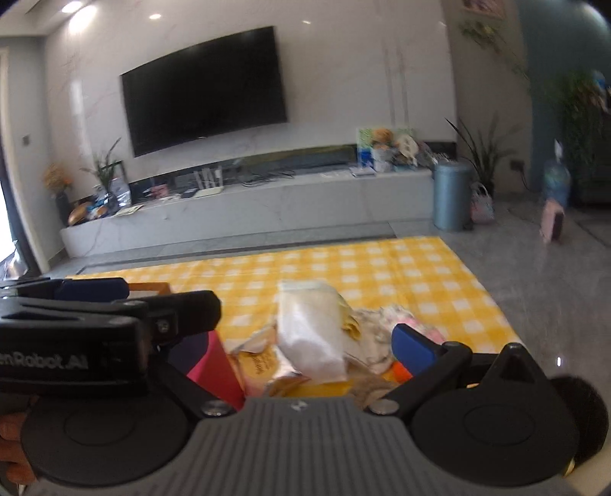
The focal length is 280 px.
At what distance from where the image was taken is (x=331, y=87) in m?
1.604

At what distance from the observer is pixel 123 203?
1.980 meters

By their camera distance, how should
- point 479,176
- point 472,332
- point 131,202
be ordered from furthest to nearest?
point 131,202 → point 479,176 → point 472,332

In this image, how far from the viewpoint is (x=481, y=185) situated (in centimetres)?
152.4

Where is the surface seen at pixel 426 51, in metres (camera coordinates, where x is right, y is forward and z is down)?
(0.829, 1.412, -1.371)

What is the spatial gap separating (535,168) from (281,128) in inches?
81.16

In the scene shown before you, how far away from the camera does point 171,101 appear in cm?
157.7

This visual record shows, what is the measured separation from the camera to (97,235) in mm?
1936

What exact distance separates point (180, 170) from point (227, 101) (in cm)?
64.0

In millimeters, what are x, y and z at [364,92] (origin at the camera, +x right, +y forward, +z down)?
(404, 1603, -1060)

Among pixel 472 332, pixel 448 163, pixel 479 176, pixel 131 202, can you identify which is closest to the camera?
pixel 472 332

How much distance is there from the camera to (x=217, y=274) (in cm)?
62.4

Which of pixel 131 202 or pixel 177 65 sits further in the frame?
pixel 131 202

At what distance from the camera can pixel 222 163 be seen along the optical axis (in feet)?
6.171

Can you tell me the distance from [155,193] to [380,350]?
85.30 inches

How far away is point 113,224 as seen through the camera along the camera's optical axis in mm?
1881

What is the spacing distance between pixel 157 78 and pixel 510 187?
2772 mm

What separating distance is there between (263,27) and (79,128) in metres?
1.751

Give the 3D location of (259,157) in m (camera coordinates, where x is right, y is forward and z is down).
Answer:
(-0.291, 1.858, -0.672)

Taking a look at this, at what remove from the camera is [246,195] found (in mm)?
1736

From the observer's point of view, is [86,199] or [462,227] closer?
[462,227]

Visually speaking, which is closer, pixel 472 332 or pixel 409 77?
pixel 472 332

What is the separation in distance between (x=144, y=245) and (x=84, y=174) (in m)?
0.977
